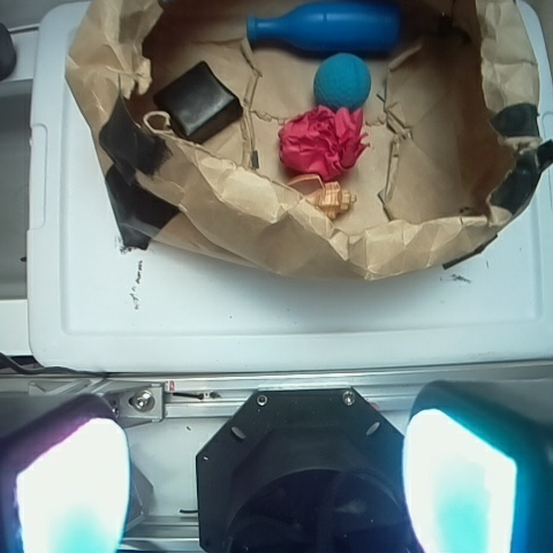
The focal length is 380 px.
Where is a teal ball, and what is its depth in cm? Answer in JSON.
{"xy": [342, 81], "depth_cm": 24.7}
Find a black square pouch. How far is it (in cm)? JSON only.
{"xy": [198, 100], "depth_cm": 26.1}
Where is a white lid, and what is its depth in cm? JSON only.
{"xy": [285, 317], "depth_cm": 27.5}
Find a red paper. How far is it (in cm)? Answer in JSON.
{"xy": [322, 141], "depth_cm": 25.2}
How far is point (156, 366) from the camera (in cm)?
27.6
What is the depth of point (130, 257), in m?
0.28
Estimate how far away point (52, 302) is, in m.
0.28
